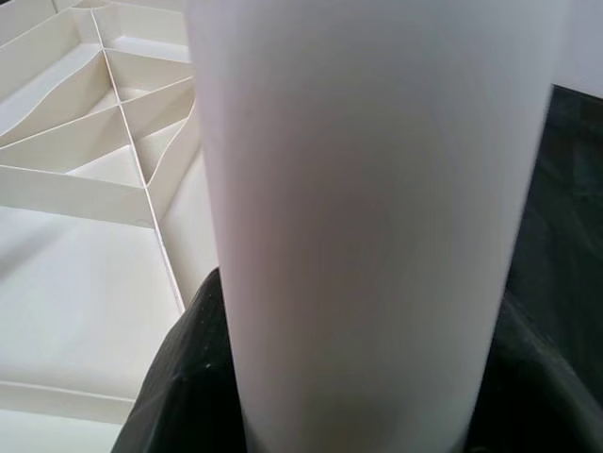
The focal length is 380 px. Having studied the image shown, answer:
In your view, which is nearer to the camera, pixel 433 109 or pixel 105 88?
pixel 433 109

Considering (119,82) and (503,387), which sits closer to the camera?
(503,387)

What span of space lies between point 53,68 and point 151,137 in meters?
0.12

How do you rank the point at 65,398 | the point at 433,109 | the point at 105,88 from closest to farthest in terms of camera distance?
the point at 433,109
the point at 65,398
the point at 105,88

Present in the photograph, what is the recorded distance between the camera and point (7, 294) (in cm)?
18.6

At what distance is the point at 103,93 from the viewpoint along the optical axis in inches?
12.24

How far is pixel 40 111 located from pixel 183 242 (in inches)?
6.10

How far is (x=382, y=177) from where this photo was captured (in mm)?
46

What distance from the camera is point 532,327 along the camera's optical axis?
2.43 inches

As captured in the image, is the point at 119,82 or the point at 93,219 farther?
the point at 119,82

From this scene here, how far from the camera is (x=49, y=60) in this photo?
0.32 meters

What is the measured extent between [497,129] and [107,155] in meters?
0.28

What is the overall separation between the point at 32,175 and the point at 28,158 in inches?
1.03

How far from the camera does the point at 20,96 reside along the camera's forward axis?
0.931ft

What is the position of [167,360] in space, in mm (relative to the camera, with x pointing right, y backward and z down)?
(-21, -60, 22)

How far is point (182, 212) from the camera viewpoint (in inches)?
9.45

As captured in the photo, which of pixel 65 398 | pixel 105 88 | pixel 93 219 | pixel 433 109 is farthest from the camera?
pixel 105 88

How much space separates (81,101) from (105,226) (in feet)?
0.43

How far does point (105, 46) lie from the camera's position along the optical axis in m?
0.36

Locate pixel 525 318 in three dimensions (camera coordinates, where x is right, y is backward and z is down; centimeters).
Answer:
(3.7, -6.3, 1.6)

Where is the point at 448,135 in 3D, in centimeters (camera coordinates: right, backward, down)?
(1.7, -4.4, -1.0)

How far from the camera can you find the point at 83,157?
0.26 metres

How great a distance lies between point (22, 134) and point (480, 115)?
0.982 ft
